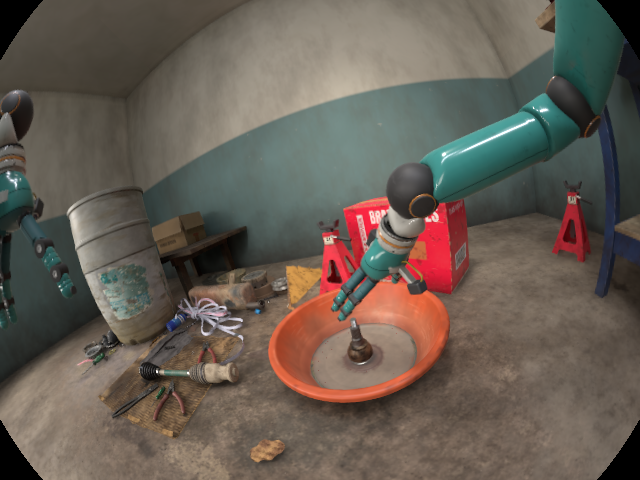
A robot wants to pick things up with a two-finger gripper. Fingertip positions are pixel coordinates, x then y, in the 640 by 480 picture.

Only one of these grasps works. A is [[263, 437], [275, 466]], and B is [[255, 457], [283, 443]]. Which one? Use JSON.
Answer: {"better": "A", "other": "slips"}

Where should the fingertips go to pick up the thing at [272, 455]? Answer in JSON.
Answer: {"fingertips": [[254, 442], [280, 460]]}

